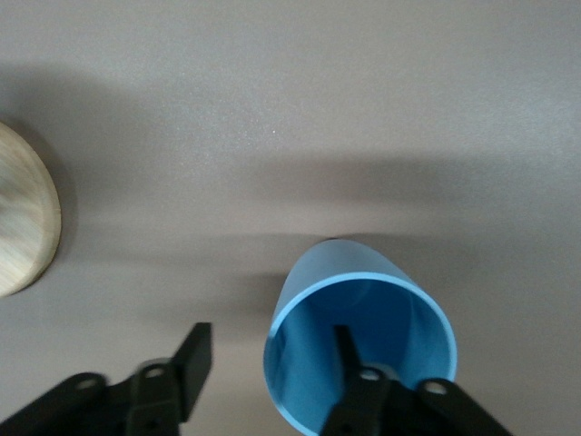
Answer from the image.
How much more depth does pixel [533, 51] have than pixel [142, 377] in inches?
3.9
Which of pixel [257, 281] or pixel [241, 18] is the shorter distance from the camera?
pixel [241, 18]
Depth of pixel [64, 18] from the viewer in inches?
8.5
